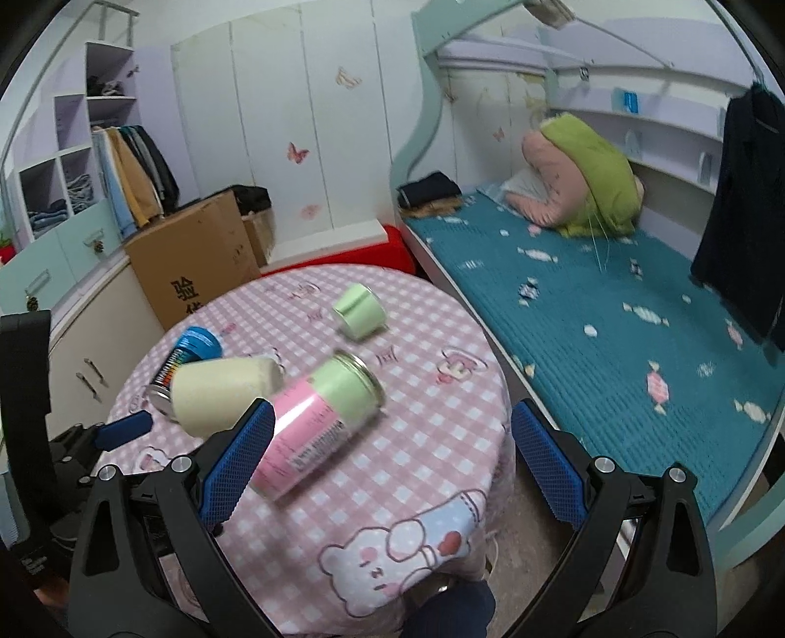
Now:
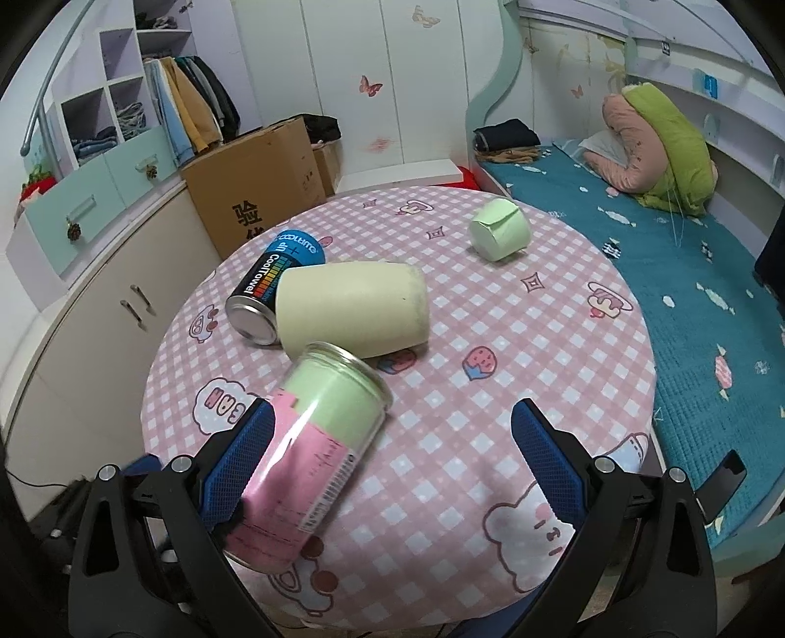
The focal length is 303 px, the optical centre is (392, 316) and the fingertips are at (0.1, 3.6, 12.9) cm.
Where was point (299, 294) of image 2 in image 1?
[185, 388]
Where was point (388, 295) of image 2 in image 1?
[243, 386]
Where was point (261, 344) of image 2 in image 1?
[175, 420]
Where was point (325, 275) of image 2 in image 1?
[204, 371]
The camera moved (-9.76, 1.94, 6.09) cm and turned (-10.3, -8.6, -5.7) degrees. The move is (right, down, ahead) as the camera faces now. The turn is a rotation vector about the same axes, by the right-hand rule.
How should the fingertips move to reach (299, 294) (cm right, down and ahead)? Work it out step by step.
Same point in image 1: (185, 388)
Lens distortion: too large to triangulate
Depth by eye: about 20.2 cm
Right of the camera: about -6.5 cm
Down from the camera: about -1.5 cm
From the fingertips = (right, down, depth) - fingertips = (-6.5, -1.5, 20.2) - (0.1, 3.6, 12.9) = (-6.6, -5.1, 7.3) cm
Would closing now pinch that exact spot? no
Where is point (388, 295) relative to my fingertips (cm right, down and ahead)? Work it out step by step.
Same point in image 1: (243, 386)
Lens distortion: too large to triangulate
Depth by eye: about 20.4 cm
Right of the camera = (x - centre x) * depth / focal length = (388 - 392) * 20.4 / 303 = -0.3 cm
Down from the camera = (y - centre y) * depth / focal length = (295 - 316) * 20.4 / 303 = -1.4 cm
From the fingertips = (right, down, depth) - fingertips = (-0.3, -1.4, 20.4) - (0.1, 3.6, 12.9) = (-0.4, -5.0, 7.5) cm
Would closing now pinch that exact spot? no
